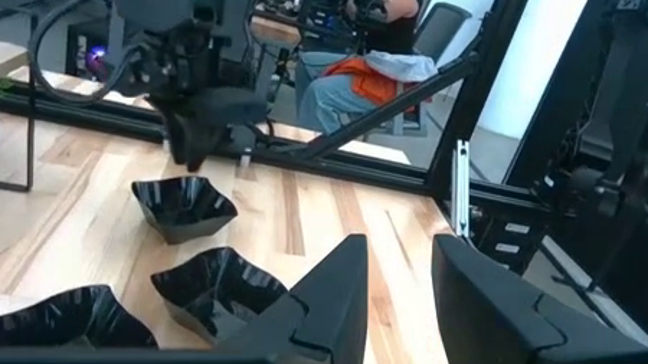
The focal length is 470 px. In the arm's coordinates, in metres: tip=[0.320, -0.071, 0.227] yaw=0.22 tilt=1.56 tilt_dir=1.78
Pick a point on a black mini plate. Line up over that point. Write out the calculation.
Black mini plate: at (218, 289)
Going straight down, the gripper lands: below the picture
Error right in the picture ≈ -0.088 m
Error up in the picture ≈ 0.262 m
Picture right, in the arm's axes = (cos(yaw), sin(yaw)) = (cos(0.22), sin(0.22)) = (0.976, 0.218)
Picture up, in the arm's axes = (-sin(yaw), cos(yaw)) = (-0.218, 0.976)
Move = error right × picture right + error up × picture up = -0.088 × (0.976, 0.218) + 0.262 × (-0.218, 0.976) = (-0.143, 0.237) m
New position = tip + move = (0.320, -0.071) + (-0.143, 0.237) = (0.177, 0.166) m
Distance to move = √((-0.143)² + 0.237²) = 0.277 m
Already lined up (within 0.02 m)? 0.277 ≥ 0.02, so no
